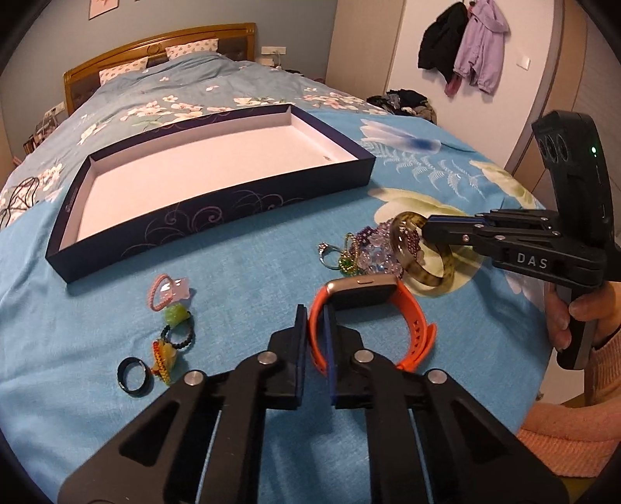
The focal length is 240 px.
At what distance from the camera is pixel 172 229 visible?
148 millimetres

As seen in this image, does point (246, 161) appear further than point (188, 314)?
Yes

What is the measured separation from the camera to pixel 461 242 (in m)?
0.153

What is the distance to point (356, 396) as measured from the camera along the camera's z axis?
6.4 centimetres

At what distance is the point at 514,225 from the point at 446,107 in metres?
1.676

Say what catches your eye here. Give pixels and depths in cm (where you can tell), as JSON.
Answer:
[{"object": "orange watch", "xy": [411, 310], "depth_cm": 12.9}, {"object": "black bead ring", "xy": [179, 326]}, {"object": "pink hair tie", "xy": [165, 295]}, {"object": "yellow woven charm", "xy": [165, 359], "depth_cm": 9.2}, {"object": "empty dark blue tray", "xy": [217, 206], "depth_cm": 15.8}, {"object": "small ring", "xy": [325, 250]}]

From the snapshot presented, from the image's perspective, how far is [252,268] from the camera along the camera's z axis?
0.149 m

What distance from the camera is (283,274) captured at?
149 mm

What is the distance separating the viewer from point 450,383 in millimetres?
60

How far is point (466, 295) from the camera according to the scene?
0.503ft

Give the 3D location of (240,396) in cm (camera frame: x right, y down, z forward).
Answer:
(-2.1, 4.3, 5.7)

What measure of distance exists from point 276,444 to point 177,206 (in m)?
0.151

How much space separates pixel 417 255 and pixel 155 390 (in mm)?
191

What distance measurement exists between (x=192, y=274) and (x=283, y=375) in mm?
98

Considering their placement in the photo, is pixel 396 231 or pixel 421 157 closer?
pixel 396 231

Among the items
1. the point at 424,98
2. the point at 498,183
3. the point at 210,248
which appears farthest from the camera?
the point at 424,98

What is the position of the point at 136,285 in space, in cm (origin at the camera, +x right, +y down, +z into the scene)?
(-11.7, 2.4, 12.5)

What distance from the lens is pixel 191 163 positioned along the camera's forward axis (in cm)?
22.3
